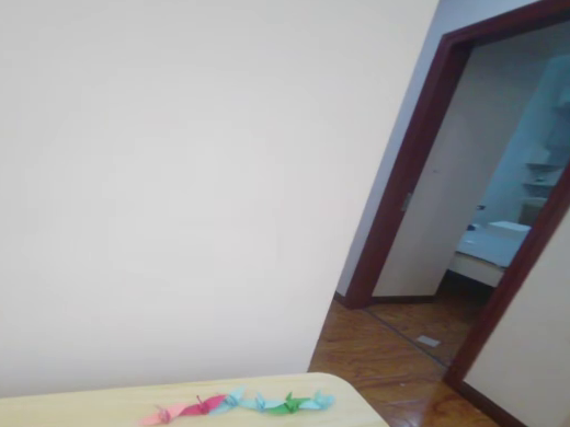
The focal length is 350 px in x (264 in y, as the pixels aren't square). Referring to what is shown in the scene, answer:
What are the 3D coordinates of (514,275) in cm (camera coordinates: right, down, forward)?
(91.4, 35.1, 159.9)

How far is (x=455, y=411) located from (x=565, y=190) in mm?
1210

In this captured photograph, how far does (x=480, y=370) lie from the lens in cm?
156.1

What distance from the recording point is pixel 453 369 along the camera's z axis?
1.702m

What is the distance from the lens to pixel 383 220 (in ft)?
7.687

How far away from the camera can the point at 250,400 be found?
19.64 inches

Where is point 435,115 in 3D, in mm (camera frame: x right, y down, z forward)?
(800, -703, 2253)

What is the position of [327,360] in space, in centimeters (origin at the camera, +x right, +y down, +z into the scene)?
(19.9, 95.3, 165.0)

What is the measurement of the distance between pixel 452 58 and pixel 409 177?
0.794 m

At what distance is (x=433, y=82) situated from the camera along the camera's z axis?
2.140 metres

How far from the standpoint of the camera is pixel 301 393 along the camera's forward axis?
0.538 meters

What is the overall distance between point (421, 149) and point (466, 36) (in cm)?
69.7

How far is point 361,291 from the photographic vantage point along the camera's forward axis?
8.154ft

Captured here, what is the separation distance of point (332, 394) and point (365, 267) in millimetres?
1928

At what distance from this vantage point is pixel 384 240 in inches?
94.15

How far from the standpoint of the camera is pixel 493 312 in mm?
1641
